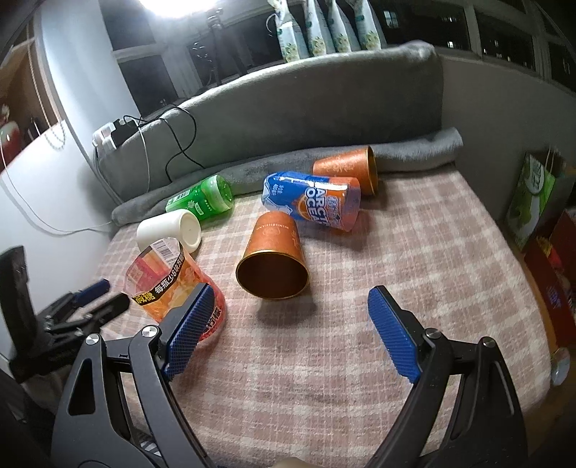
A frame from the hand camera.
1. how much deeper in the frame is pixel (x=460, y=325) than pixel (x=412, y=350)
Around 81 mm, I think.
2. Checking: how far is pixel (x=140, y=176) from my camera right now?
Roughly 458 mm from the viewpoint.
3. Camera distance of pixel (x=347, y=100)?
The camera is 310 mm from pixel (x=347, y=100).
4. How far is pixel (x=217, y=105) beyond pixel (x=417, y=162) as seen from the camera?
It's 44 mm deeper.
